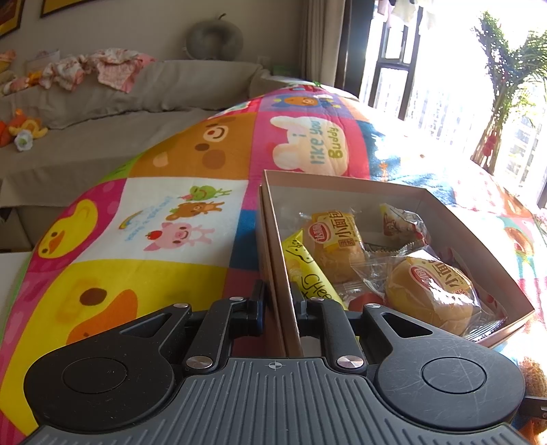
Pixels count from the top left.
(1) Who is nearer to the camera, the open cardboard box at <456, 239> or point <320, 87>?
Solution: It looks like the open cardboard box at <456, 239> is nearer.
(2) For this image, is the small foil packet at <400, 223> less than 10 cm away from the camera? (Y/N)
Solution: N
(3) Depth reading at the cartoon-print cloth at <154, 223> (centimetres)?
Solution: Roughly 27.7 cm.
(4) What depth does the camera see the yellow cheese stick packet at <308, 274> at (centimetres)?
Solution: Somewhere near 17.3 cm.
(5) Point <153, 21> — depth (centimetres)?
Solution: Around 98.1 cm.
